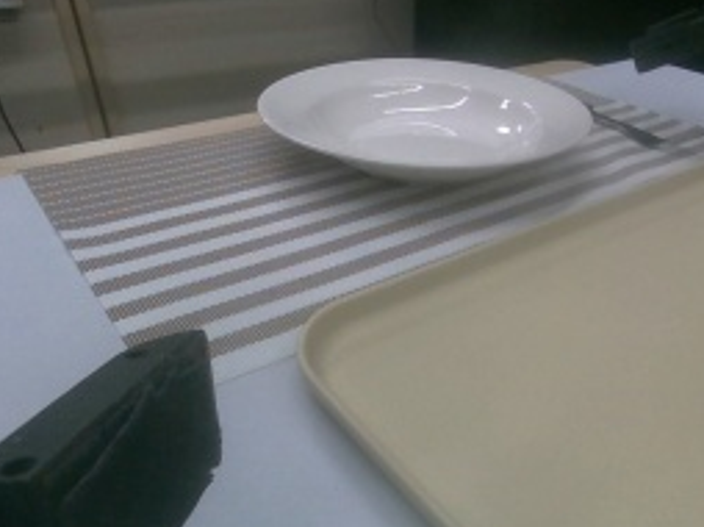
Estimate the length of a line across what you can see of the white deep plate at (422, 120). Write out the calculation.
Real span: about 20.2 cm
Edge pixels: (264, 119), (588, 119)
Apparent span = 588 - 264 = 324 px
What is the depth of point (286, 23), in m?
1.542
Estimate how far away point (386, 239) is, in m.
0.313
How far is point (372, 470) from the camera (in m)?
0.194
